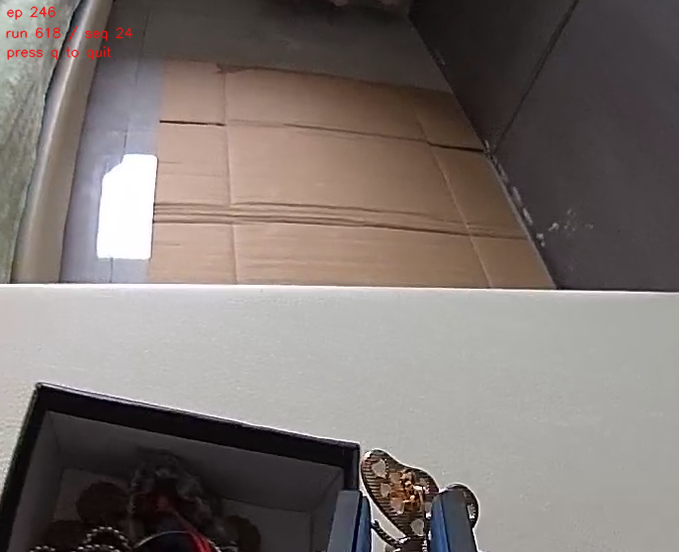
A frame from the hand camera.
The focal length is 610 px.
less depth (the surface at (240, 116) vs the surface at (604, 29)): surface at (604, 29)
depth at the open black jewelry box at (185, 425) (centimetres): 17.5
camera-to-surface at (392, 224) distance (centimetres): 102.7
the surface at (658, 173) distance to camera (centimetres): 80.0
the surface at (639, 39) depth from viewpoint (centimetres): 82.8
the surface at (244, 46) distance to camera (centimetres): 131.8
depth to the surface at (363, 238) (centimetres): 98.5
